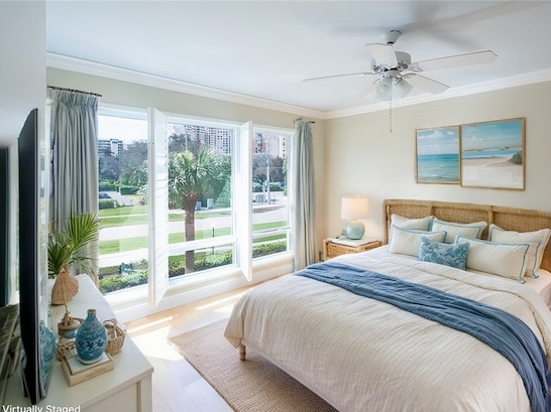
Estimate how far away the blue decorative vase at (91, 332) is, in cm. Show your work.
Edges: (91, 308), (91, 363)
True span ≈ 23.1 cm
Apparent span = 363 - 308 = 55 px
Focal length ≈ 310 px
Depth = focal length × true span / apparent span = 310 × 23.1 / 55 = 130.2 cm
